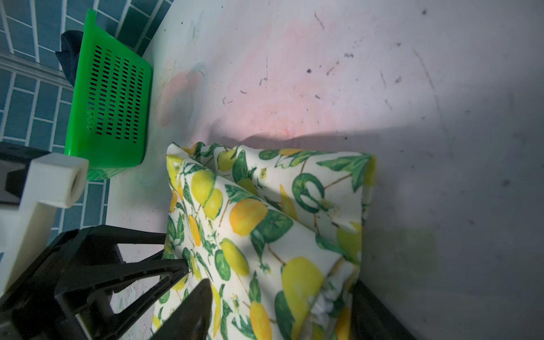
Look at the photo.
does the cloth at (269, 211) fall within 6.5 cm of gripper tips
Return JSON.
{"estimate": true}
